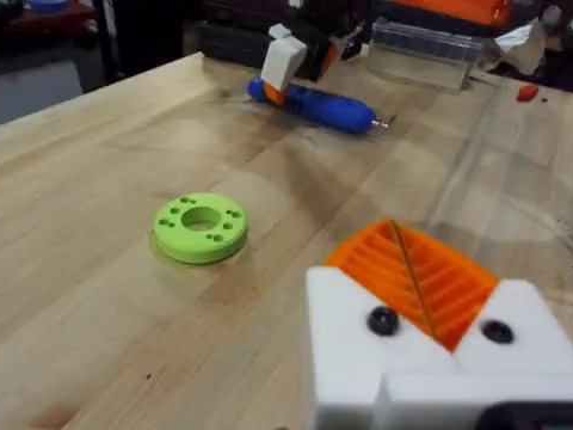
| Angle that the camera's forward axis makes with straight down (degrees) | 53 |
